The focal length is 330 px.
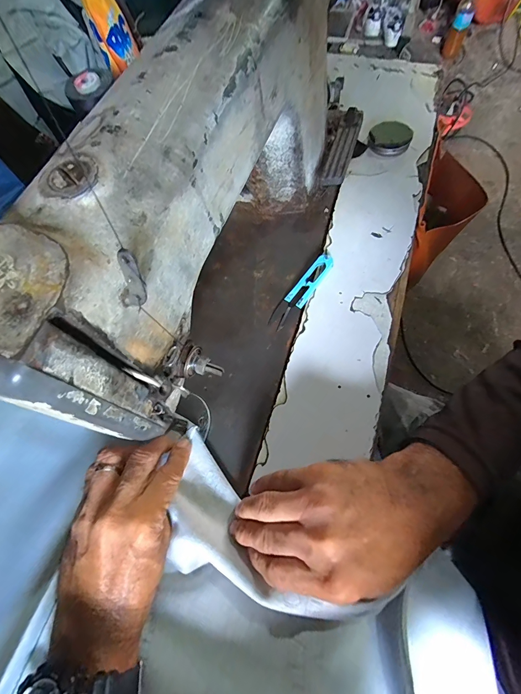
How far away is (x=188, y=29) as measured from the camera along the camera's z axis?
18.0 centimetres

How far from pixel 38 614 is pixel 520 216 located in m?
1.679

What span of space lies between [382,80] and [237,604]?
0.681 m

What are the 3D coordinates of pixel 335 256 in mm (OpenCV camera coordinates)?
(86, -104, 374)

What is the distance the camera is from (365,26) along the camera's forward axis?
175.7 centimetres

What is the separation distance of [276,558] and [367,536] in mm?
66

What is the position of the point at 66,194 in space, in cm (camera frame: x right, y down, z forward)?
(-7.8, -6.1, 13.0)

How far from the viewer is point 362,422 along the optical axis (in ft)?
1.018

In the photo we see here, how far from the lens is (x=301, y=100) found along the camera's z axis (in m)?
0.288

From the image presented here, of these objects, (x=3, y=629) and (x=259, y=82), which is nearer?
(x=259, y=82)

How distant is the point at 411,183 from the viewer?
413mm

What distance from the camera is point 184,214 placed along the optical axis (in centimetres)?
16.5

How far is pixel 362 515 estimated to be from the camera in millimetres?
219

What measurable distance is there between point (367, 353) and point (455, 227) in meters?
0.246

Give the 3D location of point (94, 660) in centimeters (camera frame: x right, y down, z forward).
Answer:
(-10.7, 20.2, 21.3)

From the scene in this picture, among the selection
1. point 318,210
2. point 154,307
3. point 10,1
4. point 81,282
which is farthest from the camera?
point 10,1

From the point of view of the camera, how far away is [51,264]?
4.49 inches

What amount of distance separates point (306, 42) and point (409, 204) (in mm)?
210

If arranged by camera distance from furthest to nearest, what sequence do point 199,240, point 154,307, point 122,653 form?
point 122,653 → point 199,240 → point 154,307

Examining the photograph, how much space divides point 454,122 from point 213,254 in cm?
159.2

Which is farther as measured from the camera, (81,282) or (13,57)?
(13,57)

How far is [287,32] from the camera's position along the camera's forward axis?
0.226 m
